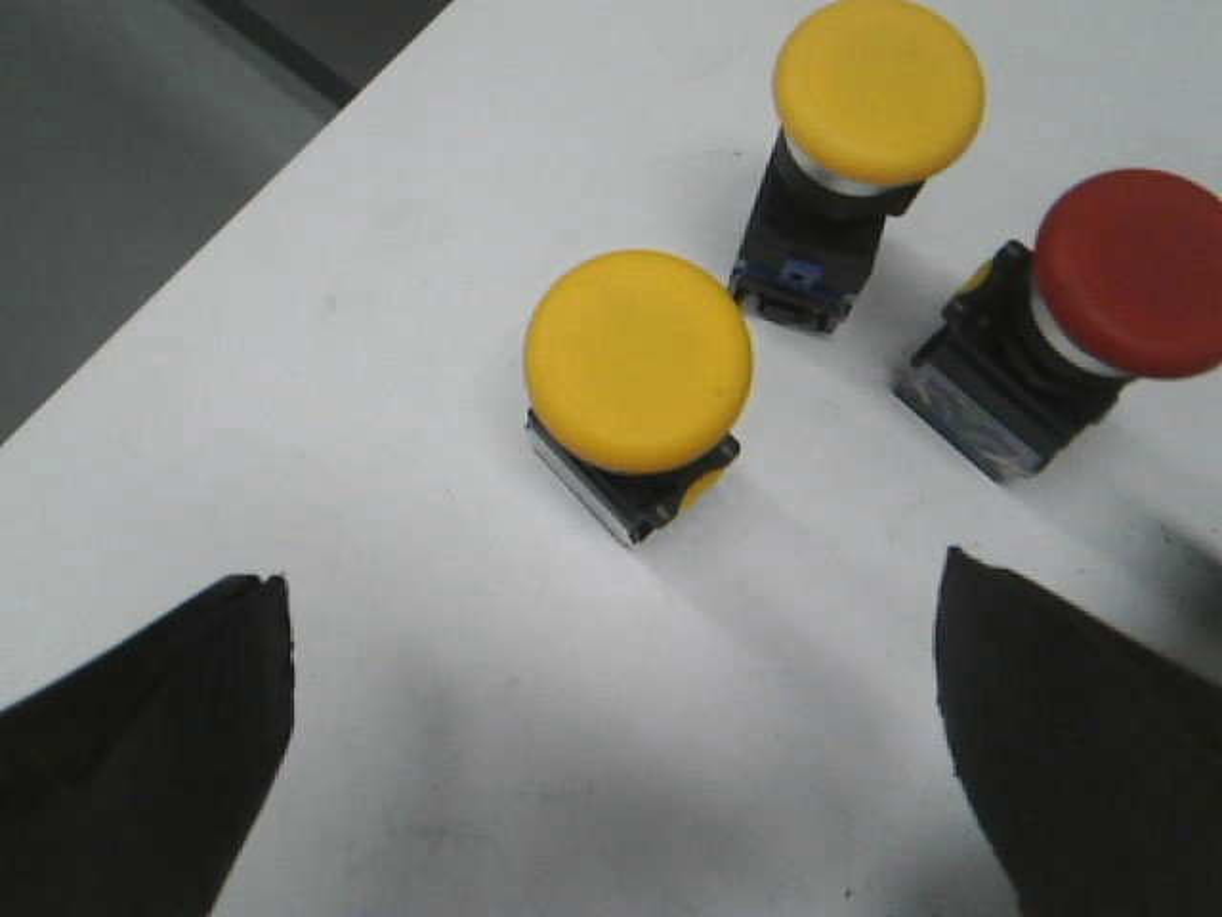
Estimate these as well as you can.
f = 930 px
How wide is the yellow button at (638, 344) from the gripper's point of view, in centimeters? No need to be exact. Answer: About 4cm
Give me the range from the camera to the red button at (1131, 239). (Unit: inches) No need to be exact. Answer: About 6in
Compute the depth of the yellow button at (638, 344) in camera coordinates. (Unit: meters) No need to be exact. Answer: About 0.16m
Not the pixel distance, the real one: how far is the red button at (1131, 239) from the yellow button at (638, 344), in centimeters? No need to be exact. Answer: About 9cm
